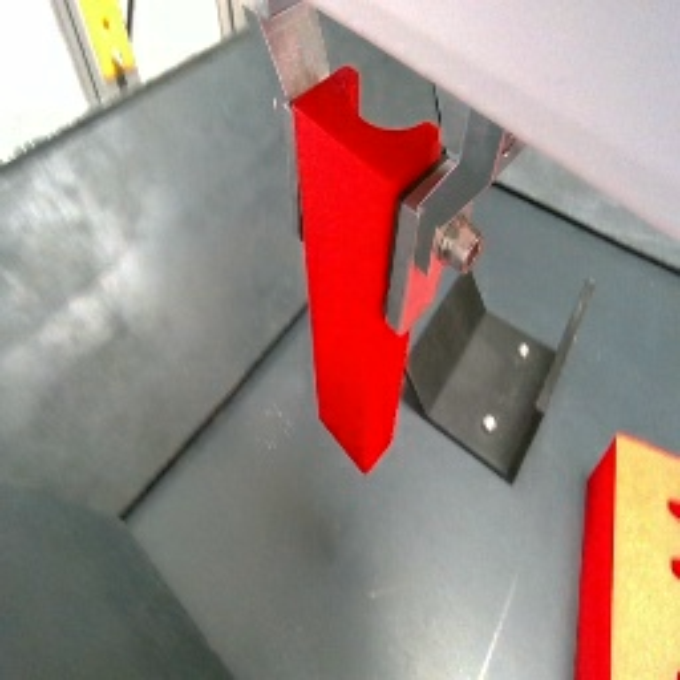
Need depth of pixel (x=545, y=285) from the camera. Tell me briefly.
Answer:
Maybe 17.3 inches.
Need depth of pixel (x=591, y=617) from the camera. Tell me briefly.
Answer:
Maybe 10.1 inches.
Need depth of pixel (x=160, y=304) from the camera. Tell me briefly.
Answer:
Maybe 13.6 inches.
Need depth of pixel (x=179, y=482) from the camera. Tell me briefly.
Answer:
Maybe 13.2 inches.
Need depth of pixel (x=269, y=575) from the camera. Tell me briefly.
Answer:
Maybe 11.7 inches.
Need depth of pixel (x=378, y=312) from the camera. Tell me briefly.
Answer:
Maybe 5.9 inches.
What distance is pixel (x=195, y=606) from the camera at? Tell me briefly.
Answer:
Roughly 11.3 inches from the viewpoint.
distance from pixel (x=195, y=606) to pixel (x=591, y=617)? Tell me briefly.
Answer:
~10.2 inches
